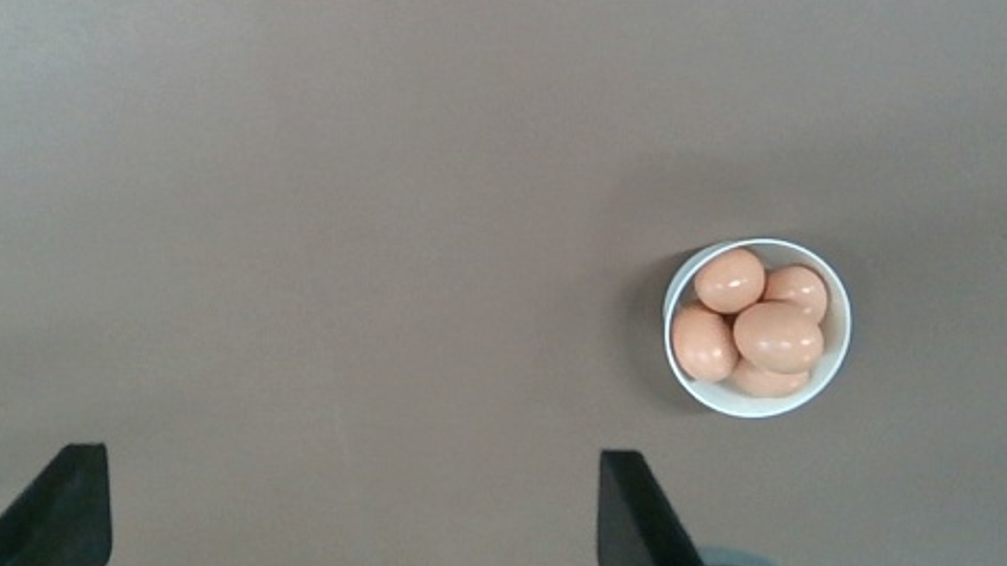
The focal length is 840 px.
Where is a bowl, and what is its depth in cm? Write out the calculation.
Pixel: (777, 252)
Edges: (757, 239), (757, 416)
Span in the image = 416 − 239 = 177 px
Physical span ≈ 11.3 cm
Distance from the camera = focal length × physical span / span in the image = 840 × 11.3 / 177 = 53.6 cm
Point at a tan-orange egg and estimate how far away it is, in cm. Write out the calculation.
Pixel: (777, 334)
Edges: (734, 337), (823, 337)
Span in the image = 823 − 734 = 89 px
Physical span ≈ 5.1 cm
Distance from the camera = focal length × physical span / span in the image = 840 × 5.1 / 89 = 48.1 cm
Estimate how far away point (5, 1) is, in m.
0.549
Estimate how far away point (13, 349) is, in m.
0.586
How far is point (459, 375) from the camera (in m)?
0.581
